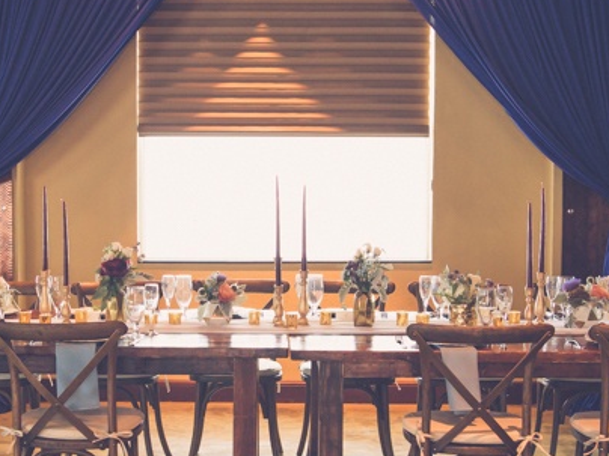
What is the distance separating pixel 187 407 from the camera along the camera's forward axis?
583 cm

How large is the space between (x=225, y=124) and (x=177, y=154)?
0.40 meters

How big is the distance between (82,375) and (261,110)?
3.23 m

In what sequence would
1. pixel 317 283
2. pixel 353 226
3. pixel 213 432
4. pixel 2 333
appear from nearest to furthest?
pixel 2 333 → pixel 317 283 → pixel 213 432 → pixel 353 226

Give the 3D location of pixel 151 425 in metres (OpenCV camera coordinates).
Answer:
(-0.87, 1.12, 5.23)

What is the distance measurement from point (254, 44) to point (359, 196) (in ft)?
3.82

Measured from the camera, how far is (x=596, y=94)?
572cm

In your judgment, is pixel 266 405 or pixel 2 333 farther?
pixel 266 405

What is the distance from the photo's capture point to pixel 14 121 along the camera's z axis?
5.76m

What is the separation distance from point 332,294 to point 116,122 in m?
1.77

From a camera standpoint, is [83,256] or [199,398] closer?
[199,398]

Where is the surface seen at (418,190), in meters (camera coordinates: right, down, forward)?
(0.74, -0.24, 6.10)

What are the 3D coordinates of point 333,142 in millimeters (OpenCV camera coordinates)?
(189, -548, 6119)

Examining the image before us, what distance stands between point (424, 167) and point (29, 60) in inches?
100

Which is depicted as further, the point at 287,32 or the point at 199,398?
the point at 287,32

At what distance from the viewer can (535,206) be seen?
6013mm

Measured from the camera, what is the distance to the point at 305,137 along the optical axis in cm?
610

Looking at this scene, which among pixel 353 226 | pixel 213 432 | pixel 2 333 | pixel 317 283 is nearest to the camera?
pixel 2 333

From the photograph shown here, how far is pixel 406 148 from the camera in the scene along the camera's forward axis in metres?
6.10

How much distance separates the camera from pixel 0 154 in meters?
5.79

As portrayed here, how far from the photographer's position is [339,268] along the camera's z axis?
598 centimetres

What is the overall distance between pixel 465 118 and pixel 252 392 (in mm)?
3213

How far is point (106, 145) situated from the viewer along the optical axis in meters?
5.98
